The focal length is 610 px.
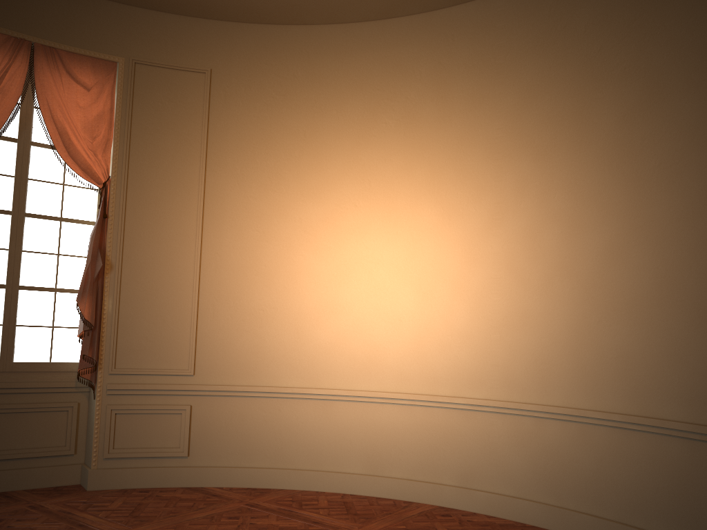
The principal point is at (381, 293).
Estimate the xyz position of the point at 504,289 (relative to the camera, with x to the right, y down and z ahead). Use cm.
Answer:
(98, -3, 487)

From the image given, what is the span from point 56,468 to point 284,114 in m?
3.70

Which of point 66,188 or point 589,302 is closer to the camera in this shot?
point 589,302

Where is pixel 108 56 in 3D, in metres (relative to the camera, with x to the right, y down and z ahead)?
(-2.41, -2.08, 5.39)

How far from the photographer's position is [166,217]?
18.0 ft

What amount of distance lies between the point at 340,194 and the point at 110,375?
2.55 meters

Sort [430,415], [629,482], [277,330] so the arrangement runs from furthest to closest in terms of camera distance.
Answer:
[277,330]
[430,415]
[629,482]

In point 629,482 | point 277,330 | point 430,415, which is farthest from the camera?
point 277,330

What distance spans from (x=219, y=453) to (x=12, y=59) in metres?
3.72

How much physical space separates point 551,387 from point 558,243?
107cm

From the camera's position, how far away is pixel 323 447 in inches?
212

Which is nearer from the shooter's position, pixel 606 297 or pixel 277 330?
pixel 606 297

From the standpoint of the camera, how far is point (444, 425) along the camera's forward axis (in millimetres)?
5052

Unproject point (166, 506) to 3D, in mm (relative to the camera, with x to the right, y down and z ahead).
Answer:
(-1660, 1645, 4727)

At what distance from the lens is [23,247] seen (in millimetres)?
5183

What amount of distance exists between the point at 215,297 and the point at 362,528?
244 cm

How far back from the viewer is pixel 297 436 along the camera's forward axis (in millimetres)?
5437

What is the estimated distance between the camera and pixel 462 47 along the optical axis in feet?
17.3

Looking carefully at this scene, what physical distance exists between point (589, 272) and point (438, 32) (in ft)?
8.42

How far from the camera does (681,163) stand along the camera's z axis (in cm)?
389

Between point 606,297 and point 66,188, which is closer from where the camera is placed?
point 606,297

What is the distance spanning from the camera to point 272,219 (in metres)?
5.61

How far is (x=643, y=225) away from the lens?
13.4 feet
